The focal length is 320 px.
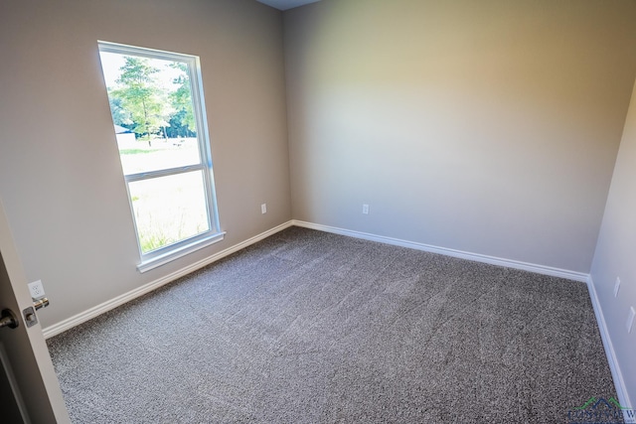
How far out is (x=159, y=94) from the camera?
8.93ft

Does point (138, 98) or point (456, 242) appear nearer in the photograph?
point (138, 98)

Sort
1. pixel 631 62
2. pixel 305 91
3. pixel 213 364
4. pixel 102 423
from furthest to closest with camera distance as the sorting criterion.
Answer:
pixel 305 91
pixel 631 62
pixel 213 364
pixel 102 423

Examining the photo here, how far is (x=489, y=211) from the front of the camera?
3.08 m

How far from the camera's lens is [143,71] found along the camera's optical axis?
8.45 ft

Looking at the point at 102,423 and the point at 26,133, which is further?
the point at 26,133

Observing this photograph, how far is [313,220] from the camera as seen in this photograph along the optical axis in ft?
14.0

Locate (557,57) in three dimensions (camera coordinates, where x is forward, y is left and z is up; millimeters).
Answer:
(2518, -1915, 1237)

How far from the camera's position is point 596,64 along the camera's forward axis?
94.7 inches

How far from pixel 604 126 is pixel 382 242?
222 centimetres

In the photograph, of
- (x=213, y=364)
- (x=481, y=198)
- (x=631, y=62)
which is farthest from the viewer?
(x=481, y=198)

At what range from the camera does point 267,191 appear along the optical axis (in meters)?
3.94

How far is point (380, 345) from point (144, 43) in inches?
112

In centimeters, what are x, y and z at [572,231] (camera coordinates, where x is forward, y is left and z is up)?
(276, -223, -17)

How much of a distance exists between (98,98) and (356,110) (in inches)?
94.1

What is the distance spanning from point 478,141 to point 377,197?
119 cm

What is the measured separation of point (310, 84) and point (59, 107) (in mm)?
2471

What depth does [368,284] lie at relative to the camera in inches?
111

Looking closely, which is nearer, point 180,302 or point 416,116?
point 180,302

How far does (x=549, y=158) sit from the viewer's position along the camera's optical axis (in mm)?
2721

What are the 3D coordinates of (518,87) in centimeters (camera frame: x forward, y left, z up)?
(271, -172, 107)

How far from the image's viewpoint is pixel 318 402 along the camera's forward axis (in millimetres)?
1660

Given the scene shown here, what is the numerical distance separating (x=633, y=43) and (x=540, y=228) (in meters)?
1.52
